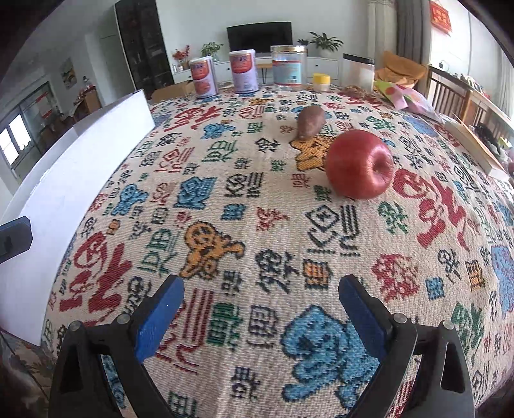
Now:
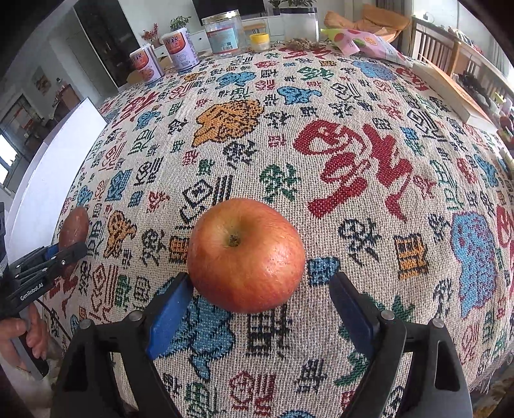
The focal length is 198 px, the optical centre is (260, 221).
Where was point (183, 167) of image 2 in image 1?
[295, 188]
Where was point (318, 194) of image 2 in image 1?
[420, 230]
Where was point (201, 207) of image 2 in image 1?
[333, 232]
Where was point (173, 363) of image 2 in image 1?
[314, 402]
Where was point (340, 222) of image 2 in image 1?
[437, 251]
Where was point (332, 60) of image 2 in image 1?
[387, 113]
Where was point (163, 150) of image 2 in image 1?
[260, 166]
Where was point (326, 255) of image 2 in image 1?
[435, 276]
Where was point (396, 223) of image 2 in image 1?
[465, 253]
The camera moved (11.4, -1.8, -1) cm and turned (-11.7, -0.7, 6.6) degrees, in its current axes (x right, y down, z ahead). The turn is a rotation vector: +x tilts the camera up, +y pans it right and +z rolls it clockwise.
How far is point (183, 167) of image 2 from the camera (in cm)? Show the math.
Match in image 1: (295, 188)
Lens distortion: too large to triangulate
Depth by eye ~ 19.6 cm
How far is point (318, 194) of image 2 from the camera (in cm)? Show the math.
Match in image 1: (420, 230)
Lens distortion: too large to triangulate
Depth by eye ~ 15.4 cm
